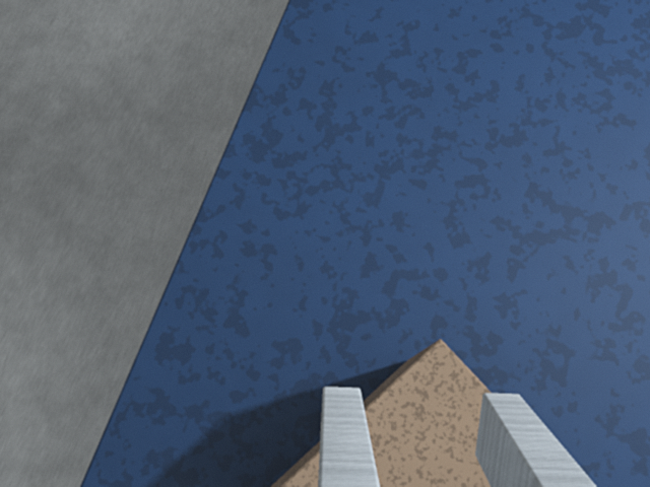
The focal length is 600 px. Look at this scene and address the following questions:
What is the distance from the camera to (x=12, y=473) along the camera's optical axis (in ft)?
3.720

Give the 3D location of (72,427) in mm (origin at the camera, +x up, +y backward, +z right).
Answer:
(-366, -1164, -501)

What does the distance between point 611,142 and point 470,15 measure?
142mm

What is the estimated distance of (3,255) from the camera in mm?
1263

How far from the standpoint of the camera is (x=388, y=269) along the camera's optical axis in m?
0.402

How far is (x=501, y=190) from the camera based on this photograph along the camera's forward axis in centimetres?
42.3

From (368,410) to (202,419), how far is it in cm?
13.2

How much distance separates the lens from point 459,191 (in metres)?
0.421

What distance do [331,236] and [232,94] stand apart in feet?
3.528

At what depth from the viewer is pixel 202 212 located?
409 mm

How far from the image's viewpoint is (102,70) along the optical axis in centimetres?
140.8

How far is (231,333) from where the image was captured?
38.5 centimetres

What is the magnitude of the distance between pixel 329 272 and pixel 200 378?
108 mm

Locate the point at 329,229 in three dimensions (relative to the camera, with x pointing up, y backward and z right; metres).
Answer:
(0.009, -0.409, 0.003)

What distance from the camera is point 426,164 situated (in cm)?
42.6

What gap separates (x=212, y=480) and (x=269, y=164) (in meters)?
0.211

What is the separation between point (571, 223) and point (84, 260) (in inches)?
43.06

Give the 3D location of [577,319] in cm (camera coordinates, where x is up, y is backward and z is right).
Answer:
(-4.9, -39.7, 16.4)
